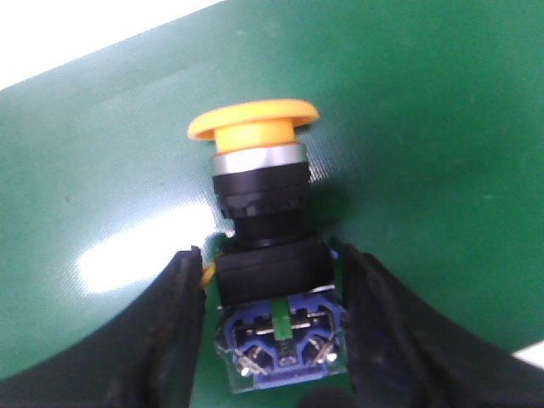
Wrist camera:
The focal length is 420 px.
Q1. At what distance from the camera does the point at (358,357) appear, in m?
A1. Roughly 0.105m.

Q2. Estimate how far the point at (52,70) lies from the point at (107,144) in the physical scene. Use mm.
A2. Best guess: 34mm.

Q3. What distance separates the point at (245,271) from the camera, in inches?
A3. 4.3in, roughly.

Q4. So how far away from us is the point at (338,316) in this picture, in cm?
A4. It's roughly 11.5cm from the lens.

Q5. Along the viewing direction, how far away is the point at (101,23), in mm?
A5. Looks like 156mm.

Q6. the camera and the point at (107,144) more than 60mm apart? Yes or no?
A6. yes

